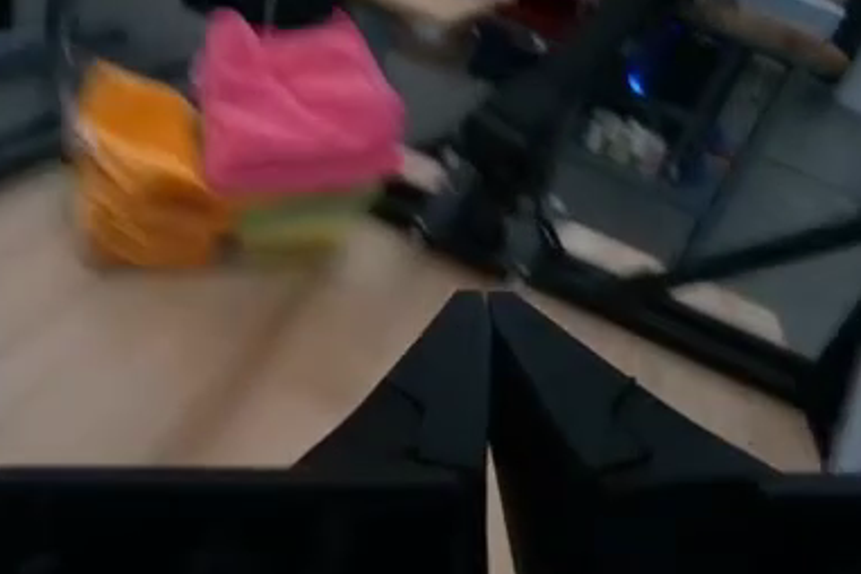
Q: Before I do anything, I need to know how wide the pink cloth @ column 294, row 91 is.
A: Around 17 centimetres.
